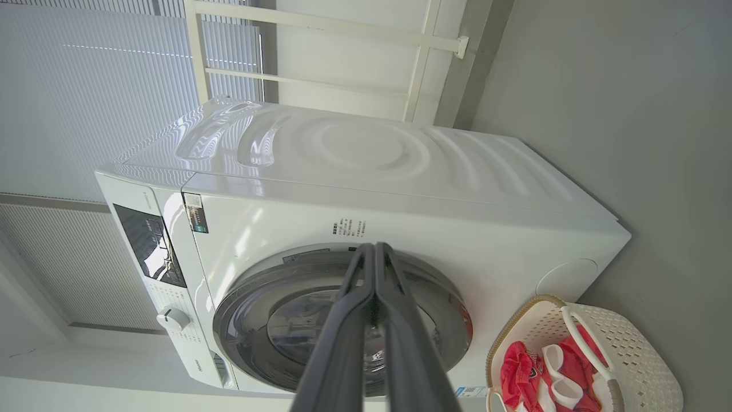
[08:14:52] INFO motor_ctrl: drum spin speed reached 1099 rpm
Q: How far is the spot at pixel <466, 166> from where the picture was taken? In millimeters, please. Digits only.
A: 586
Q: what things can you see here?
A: there's a white washing machine, a basket with red and white clothes in it, a pale metal frame, window blinds and a grey floor.
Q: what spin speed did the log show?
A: 1099 rpm
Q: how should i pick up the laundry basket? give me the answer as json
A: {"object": "laundry basket", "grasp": "hold it by the handle or rim", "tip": "lift slowly and keep it level so the clothes don't fall out"}
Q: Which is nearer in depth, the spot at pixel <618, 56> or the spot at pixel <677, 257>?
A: spot at pixel <677, 257>
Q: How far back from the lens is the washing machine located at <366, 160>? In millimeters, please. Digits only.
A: 553
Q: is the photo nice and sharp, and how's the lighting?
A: it's lit by soft daylight and a bit hazy, with the gripper up close looking blurry.
